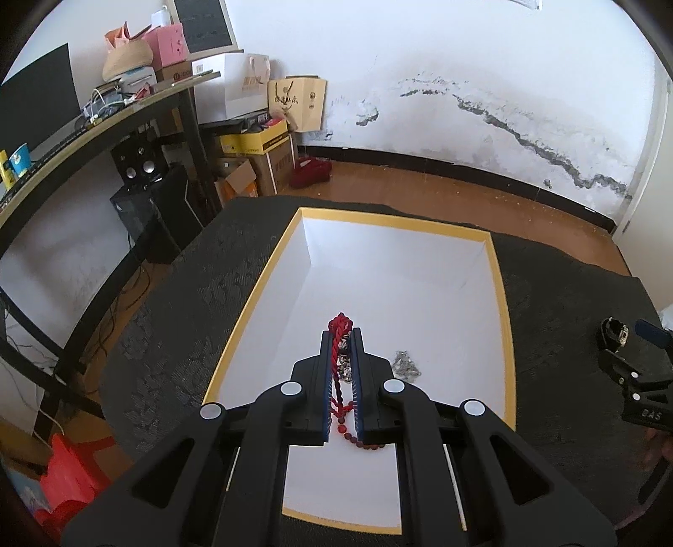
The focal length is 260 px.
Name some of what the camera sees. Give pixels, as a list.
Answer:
- red cord bracelet [338,326]
- dark mat [568,337]
- silver chain [406,365]

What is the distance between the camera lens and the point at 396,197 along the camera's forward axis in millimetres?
1308

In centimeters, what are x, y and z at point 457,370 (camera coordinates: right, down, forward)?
(14.5, 11.8, 27.4)

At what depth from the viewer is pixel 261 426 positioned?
6.0 centimetres

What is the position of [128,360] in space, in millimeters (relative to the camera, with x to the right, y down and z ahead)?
(-329, 138, 288)

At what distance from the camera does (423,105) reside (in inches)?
46.14

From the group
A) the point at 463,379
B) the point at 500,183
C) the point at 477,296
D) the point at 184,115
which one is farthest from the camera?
the point at 500,183

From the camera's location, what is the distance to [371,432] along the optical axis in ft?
0.213

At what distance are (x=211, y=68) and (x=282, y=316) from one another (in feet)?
3.885

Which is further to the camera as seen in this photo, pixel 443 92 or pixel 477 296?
pixel 443 92

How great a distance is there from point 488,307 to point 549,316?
0.188 metres

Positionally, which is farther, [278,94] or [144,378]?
[278,94]

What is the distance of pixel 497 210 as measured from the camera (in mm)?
1228

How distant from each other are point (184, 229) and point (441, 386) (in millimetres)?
1058

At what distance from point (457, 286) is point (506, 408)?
8.60 inches

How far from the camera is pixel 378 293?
355 mm

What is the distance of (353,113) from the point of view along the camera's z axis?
4.383 feet

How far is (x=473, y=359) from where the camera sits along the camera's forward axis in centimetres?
26.5
